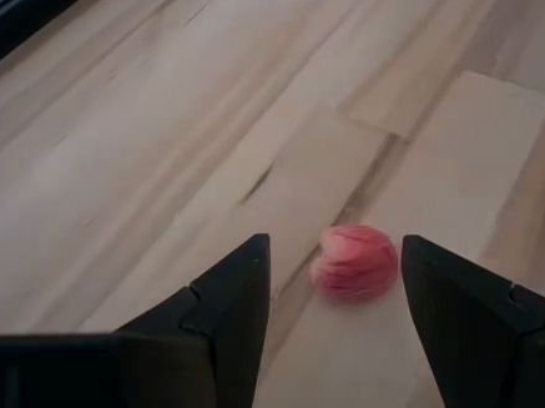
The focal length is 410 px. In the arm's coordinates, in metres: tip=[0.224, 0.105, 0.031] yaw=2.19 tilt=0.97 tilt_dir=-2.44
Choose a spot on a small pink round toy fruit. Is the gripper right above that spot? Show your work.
Small pink round toy fruit: at (353, 265)
Spot straight below the gripper: (344, 303)
Offset right in the picture: about 0.004 m
Offset up in the picture: about 0.008 m
Picture right, in the arm's axes = (cos(yaw), sin(yaw)) = (cos(2.19), sin(2.19)) = (-0.580, 0.814)
Picture up, in the arm's axes = (-sin(yaw), cos(yaw)) = (-0.814, -0.580)
Move = offset right * picture right + offset up * picture up = 0.004 * (-0.580, 0.814) + 0.008 * (-0.814, -0.580) = (-0.009, -0.001) m
Goal = tip + move = (0.224, 0.105) + (-0.009, -0.001) = (0.215, 0.104) m
Length of the move = sqrt((-0.009)^2 + (-0.001)^2) = 0.009 m
Lined up (within 0.02 m)? 0.009 < 0.02, so yes
